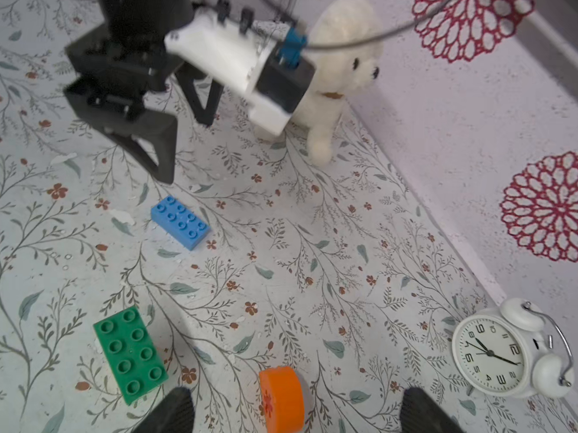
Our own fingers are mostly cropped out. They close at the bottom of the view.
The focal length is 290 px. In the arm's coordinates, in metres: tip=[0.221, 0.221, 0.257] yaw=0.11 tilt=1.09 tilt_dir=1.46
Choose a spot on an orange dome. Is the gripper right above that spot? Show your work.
Orange dome: pixel (282, 407)
Going straight down, the gripper lands at: (203, 432)
Gap right in the image ≈ 0.069 m
Gap up in the image ≈ 0.021 m
Image right, in the arm's axes = (cos(yaw), sin(yaw)) = (cos(0.11), sin(0.11)) = (0.994, 0.110)
Image up, in the arm's axes = (-sin(yaw), cos(yaw)) = (-0.110, 0.994)
Move = gap right × image right + gap up × image up = 0.069 × (0.994, 0.110) + 0.021 × (-0.110, 0.994) = (0.066, 0.028) m
Goal = tip + move = (0.221, 0.221) + (0.066, 0.028) = (0.287, 0.249) m
Distance to move = √(0.066² + 0.028²) = 0.072 m
Lined up (within 0.02 m)? 0.072 ≥ 0.02, so no
